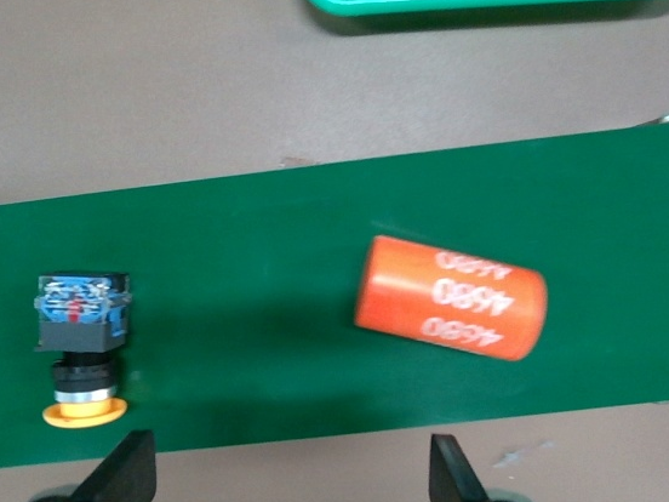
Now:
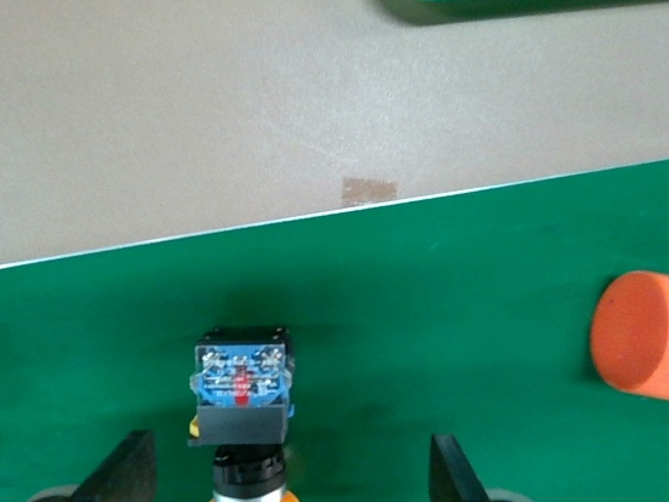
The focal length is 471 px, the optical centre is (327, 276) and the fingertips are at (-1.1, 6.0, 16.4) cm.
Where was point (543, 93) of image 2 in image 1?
[443, 94]
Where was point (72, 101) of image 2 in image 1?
[66, 87]
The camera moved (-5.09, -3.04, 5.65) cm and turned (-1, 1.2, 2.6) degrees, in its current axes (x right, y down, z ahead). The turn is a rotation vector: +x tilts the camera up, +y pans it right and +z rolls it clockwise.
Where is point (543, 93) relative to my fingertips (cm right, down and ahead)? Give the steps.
In image 1: (443, 94)
Lens distortion: small
Without the rotation = (443, 94) rotated by (1, -1.2, -2.6) degrees = (425, 81)
Parallax in x = 425 - 543 = -118 px
Pixels from centre = 425 - 327 = 98 px
Depth = (focal length * move right - pixels from centre * move ahead) / parallax = (471 * (-5.09) - 98 * 5.65) / (-118) = (-2397.39 - 553.7) / (-118) = -2951.09 / (-118) = 25.0 cm
Right of the camera ≈ 11.6 cm
Down from the camera ≈ -9.8 cm
From the fingertips = (right, down, depth) - fingertips = (11.6, -9.8, 25.0) - (-1.1, 6.0, 16.4) = (12.7, -15.8, 8.6) cm
Between the fingers? no
